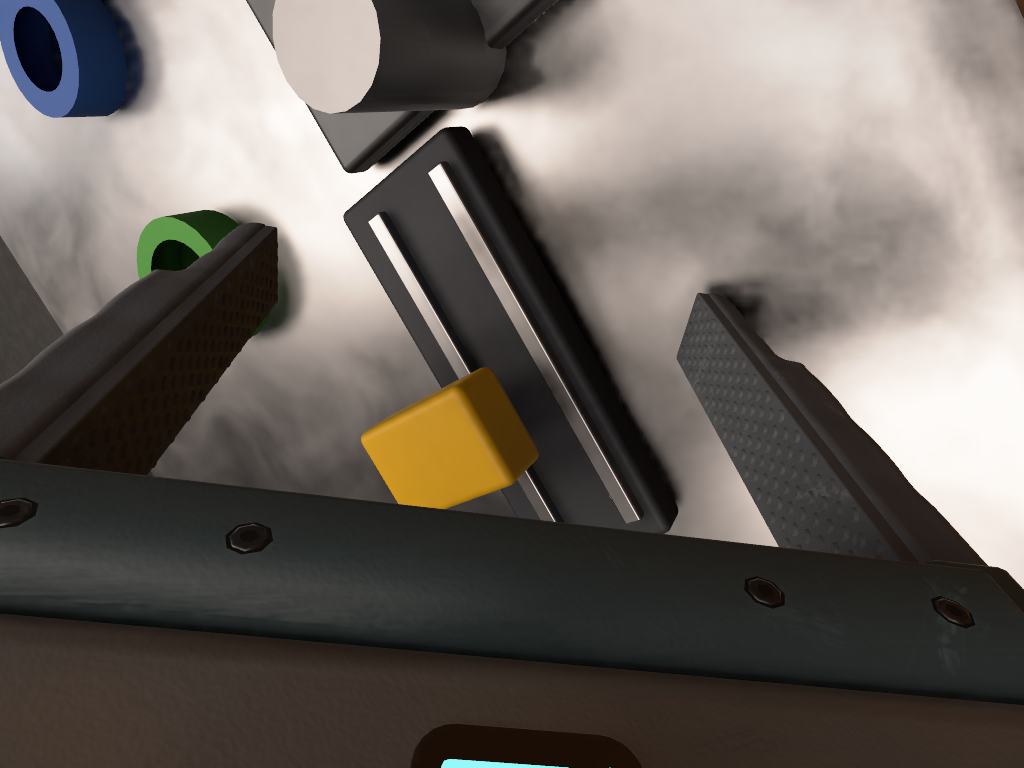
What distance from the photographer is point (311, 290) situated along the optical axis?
296 millimetres

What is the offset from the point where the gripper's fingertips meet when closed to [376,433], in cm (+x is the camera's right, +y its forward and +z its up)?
(-3.7, 1.0, -4.4)

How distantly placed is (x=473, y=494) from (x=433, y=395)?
0.034m

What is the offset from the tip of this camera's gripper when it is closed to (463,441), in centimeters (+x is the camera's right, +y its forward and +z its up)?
(-0.7, -0.7, -4.5)

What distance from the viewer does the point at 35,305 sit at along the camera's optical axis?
2136 mm

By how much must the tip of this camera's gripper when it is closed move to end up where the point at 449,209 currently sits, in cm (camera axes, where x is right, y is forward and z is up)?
(-1.4, 1.4, 3.1)

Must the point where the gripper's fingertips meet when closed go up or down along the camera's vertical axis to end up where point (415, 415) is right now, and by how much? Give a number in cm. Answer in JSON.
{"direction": "down", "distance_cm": 3.7}

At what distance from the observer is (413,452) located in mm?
211

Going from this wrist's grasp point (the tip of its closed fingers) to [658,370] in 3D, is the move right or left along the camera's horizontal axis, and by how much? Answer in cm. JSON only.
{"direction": "right", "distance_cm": 5.9}

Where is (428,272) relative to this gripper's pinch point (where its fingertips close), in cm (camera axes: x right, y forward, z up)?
(-2.3, 3.4, 1.3)

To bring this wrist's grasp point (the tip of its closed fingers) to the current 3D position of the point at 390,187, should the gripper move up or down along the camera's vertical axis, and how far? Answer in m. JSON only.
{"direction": "up", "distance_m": 0.043}

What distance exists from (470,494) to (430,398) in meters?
0.033

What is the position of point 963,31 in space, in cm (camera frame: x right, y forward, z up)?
(11.0, 16.1, 8.6)

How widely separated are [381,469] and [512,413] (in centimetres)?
5.0

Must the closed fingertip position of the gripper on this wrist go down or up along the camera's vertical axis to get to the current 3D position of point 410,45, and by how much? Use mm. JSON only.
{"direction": "up", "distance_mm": 61}

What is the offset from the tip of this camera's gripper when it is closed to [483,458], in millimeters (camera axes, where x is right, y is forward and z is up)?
(-1, -8, -50)

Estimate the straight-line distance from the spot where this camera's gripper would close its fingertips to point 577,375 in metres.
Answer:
0.043

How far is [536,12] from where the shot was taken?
0.198 meters

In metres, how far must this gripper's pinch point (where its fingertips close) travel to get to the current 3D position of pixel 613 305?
0.049

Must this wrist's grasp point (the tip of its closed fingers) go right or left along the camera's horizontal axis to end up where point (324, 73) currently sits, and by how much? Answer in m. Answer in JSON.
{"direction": "left", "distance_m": 0.042}
